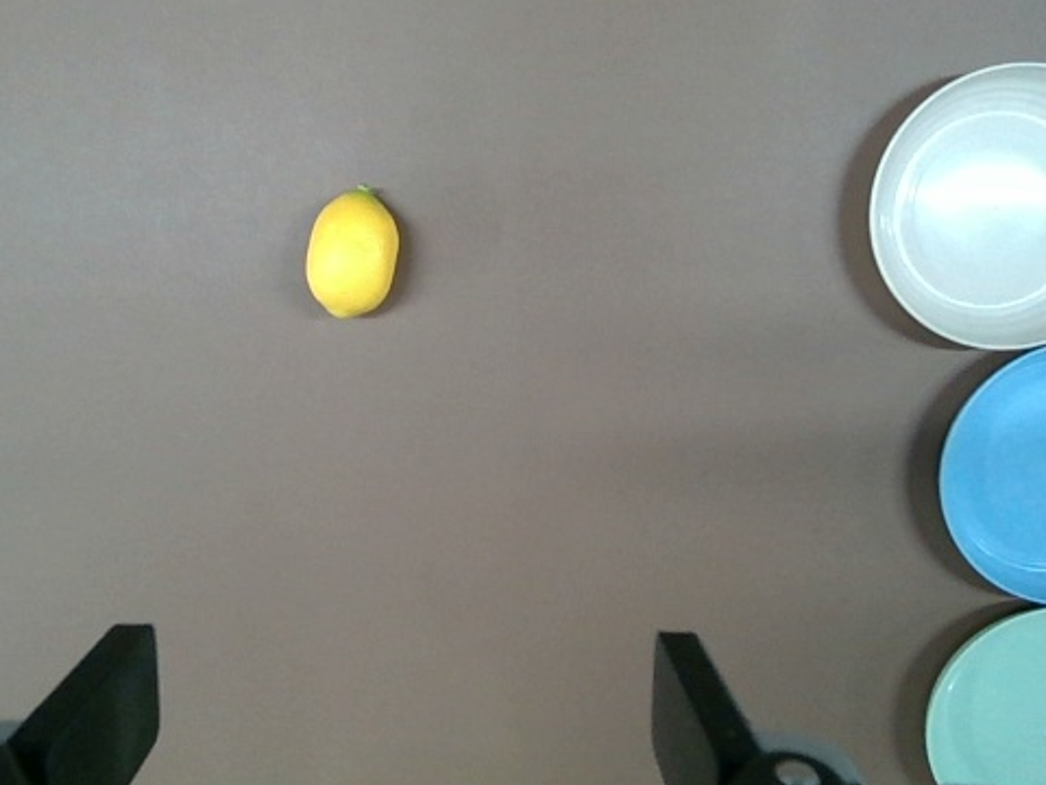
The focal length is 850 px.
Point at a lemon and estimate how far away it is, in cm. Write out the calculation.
Position in the image: (354, 245)
Edges: (341, 317), (363, 186)
Size in pixels = √((363 - 341)² + (317 - 186)²) = 133 px
Real size ≈ 9.3 cm
Depth = focal length × real size / size in pixels = 850 × 9.3 / 133 = 59.4 cm
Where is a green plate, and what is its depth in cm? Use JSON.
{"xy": [1042, 705], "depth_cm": 64.8}
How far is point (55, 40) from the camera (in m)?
0.615
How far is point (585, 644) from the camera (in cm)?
66.2
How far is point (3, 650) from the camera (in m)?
0.679
